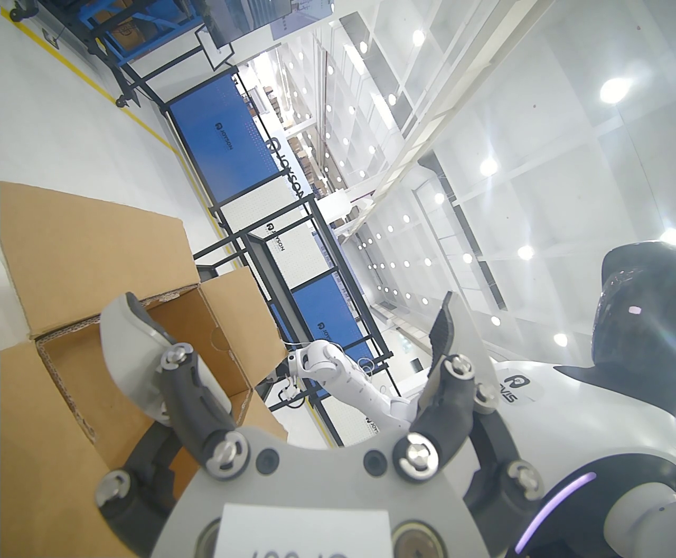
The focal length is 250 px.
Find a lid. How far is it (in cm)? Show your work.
Position in the image: (238, 305)
Edges: (223, 274), (271, 371)
Apparent size = √((271 − 223)² + (371 − 274)²) = 108 px
Real size ≈ 22.6 cm
Distance = focal length × real size / apparent size = 250 × 22.6 / 108 = 52.3 cm
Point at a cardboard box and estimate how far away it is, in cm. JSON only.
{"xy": [74, 252], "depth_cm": 21.7}
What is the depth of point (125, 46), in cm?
215.8
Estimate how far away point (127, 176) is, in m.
1.765
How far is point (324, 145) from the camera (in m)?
6.708
